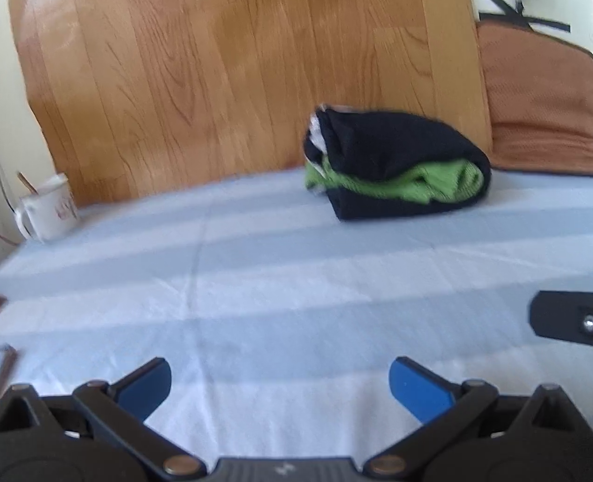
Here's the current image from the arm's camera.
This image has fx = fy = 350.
nearer of pixel 289,157 and pixel 310,24: pixel 310,24
depth of pixel 269,390: 182 mm
camera range to pixel 340,410: 164 mm
